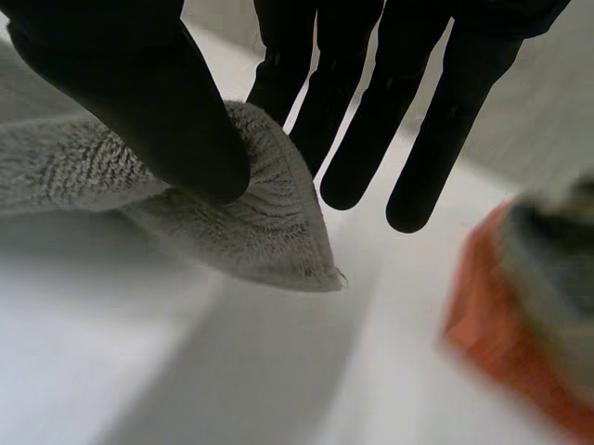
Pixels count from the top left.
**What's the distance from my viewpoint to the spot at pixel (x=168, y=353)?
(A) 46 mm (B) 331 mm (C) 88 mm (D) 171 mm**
(D)

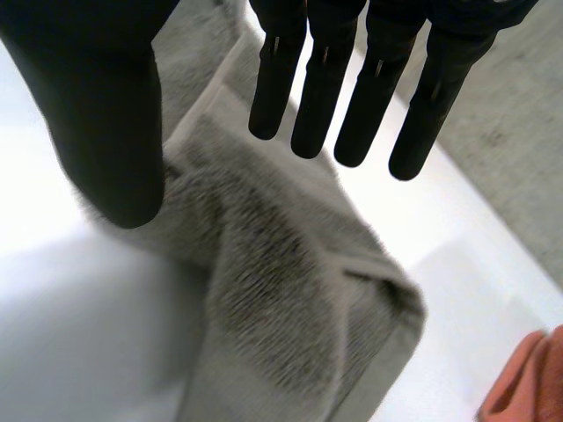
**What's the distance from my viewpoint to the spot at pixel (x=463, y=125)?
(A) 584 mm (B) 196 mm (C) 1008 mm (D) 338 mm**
(A)

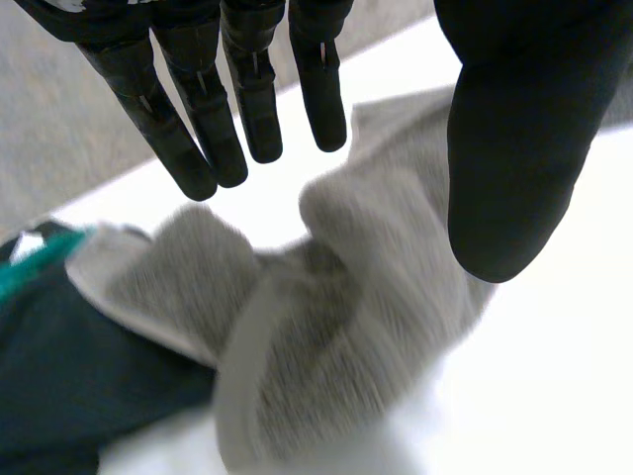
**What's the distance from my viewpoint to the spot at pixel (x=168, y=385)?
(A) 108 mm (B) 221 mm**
(B)

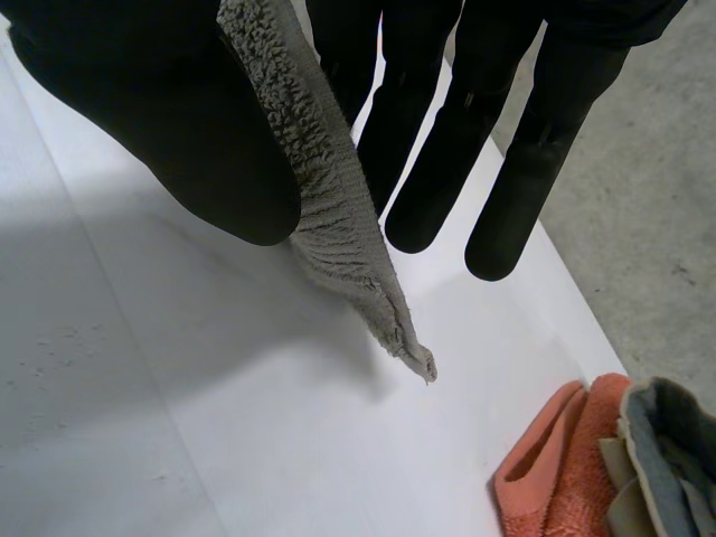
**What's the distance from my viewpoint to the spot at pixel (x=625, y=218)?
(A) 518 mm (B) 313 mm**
(A)

